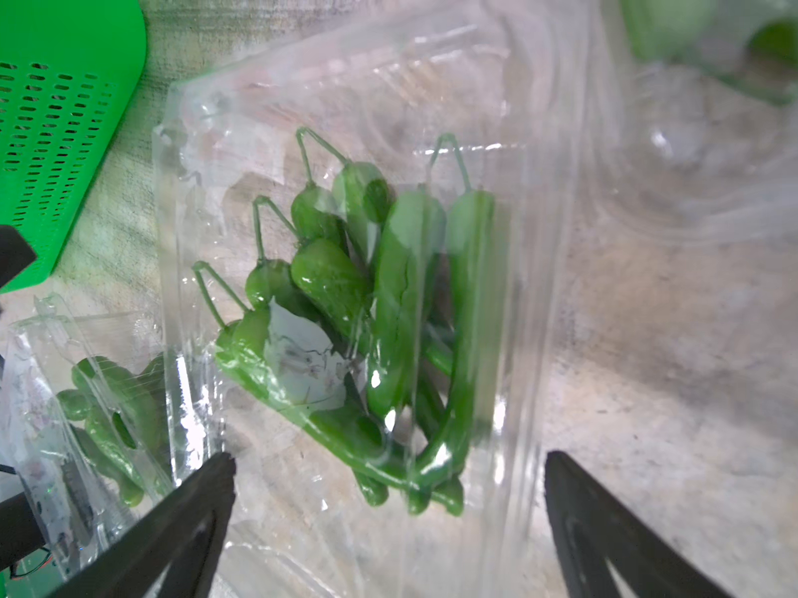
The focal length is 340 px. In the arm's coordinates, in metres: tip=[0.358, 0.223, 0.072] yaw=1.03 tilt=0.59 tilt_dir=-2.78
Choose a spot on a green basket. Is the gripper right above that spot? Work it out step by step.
Green basket: at (31, 69)
Going straight down, the gripper lands at: (416, 443)
Offset right in the image ≈ -0.214 m
Offset up in the image ≈ 0.145 m
Image right, in the arm's axes = (cos(yaw), sin(yaw)) = (cos(1.03), sin(1.03)) = (0.515, 0.857)
Image up, in the arm's axes = (-sin(yaw), cos(yaw)) = (-0.857, 0.515)
Move = offset right · image right + offset up · image up = -0.214 · (0.515, 0.857) + 0.145 · (-0.857, 0.515) = (-0.234, -0.109) m
Target = tip + move = (0.358, 0.223) + (-0.234, -0.109) = (0.124, 0.114) m
Length of the move = √((-0.234)² + (-0.109)²) = 0.258 m
Lined up (within 0.02 m)? 0.258 ≥ 0.02, so no
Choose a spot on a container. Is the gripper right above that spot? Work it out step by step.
Container: at (474, 71)
Going straight down, the gripper lands at: (416, 443)
Offset right in the image ≈ 0.006 m
Offset up in the image ≈ 0.125 m
Image right, in the arm's axes = (cos(yaw), sin(yaw)) = (cos(1.03), sin(1.03)) = (0.515, 0.857)
Image up, in the arm's axes = (-sin(yaw), cos(yaw)) = (-0.857, 0.515)
Move = offset right · image right + offset up · image up = 0.006 · (0.515, 0.857) + 0.125 · (-0.857, 0.515) = (-0.104, 0.070) m
Target = tip + move = (0.358, 0.223) + (-0.104, 0.070) = (0.254, 0.293) m
Length of the move = √((-0.104)² + 0.070²) = 0.125 m
Lined up (within 0.02 m)? 0.125 ≥ 0.02, so no
